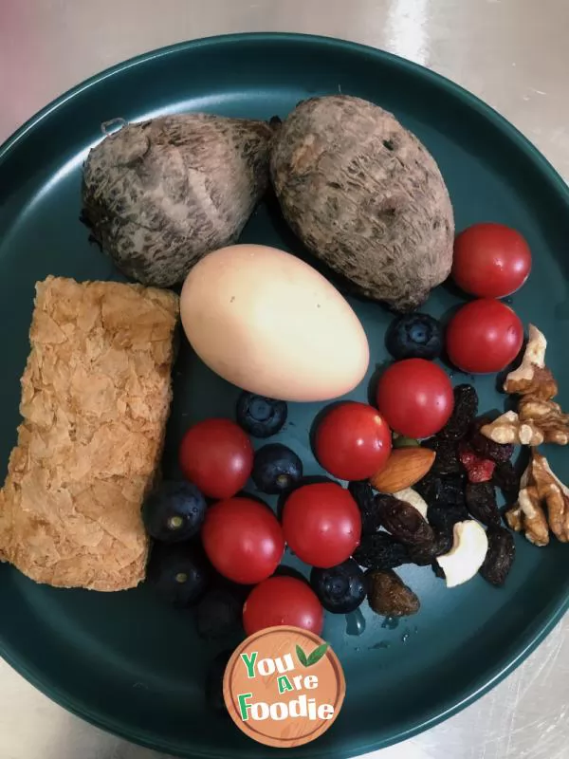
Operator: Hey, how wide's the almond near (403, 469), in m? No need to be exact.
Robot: 0.01 meters
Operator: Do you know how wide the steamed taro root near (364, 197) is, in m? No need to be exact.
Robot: 0.04 meters
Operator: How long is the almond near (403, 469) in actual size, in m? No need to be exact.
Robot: 0.02 meters
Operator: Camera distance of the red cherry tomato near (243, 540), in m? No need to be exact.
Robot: 0.24 meters
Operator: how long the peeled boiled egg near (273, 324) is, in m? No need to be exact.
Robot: 0.05 meters
